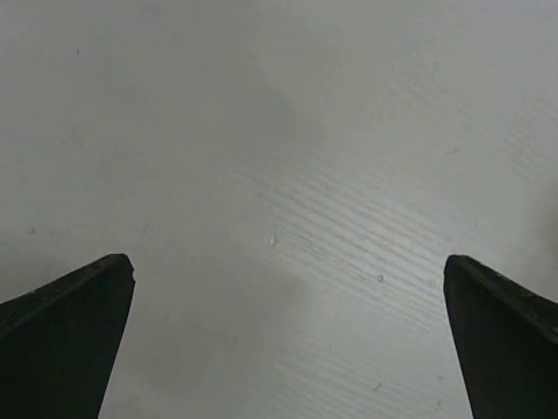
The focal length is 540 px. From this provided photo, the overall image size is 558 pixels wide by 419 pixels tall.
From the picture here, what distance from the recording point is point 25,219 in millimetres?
201

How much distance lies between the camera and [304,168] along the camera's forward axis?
225mm

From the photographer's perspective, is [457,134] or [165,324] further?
[457,134]

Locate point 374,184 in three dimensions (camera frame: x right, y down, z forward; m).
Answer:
(0.042, -0.011, 0.230)

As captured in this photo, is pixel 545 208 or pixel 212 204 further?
pixel 545 208

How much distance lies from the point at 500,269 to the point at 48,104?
202 millimetres

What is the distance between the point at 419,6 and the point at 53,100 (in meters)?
0.16

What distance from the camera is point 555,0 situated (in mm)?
261

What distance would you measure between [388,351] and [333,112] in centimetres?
10.5

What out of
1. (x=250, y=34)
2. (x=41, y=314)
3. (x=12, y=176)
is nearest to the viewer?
(x=41, y=314)

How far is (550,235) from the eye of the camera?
0.803ft

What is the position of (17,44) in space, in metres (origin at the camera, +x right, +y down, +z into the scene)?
(-0.099, -0.062, 0.207)

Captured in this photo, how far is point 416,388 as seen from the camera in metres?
0.22

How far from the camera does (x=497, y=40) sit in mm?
251

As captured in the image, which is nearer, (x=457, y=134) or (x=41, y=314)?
(x=41, y=314)

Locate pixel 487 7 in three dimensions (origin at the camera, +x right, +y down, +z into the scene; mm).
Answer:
(102, -98, 252)

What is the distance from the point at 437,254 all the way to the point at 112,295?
14.7cm

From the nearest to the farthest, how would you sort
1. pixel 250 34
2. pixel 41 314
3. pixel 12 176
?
pixel 41 314 → pixel 12 176 → pixel 250 34

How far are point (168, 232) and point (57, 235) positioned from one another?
0.130ft

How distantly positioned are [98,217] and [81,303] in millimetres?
92

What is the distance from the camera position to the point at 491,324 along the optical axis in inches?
4.30

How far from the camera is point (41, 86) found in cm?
20.7

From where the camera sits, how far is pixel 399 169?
233mm
